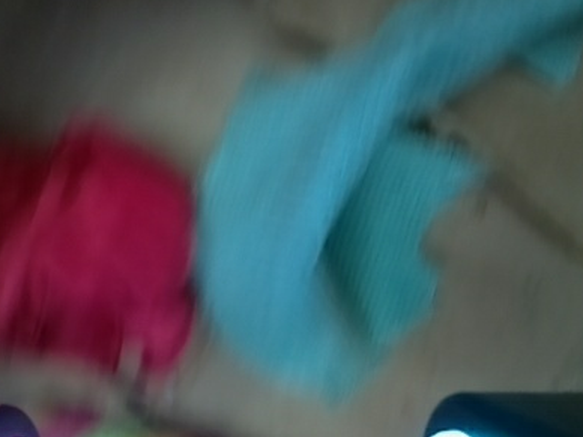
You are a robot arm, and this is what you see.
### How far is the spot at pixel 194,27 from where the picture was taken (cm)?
Somewhere near 13.2 cm.

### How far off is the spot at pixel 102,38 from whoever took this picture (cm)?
Maybe 12.9 cm.

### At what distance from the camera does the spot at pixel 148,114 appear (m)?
Depth: 0.131 m.

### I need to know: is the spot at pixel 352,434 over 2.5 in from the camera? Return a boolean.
true

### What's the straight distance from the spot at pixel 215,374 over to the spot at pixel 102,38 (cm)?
I'd say 9.7 cm.

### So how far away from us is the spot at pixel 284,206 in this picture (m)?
It's 0.093 m away.

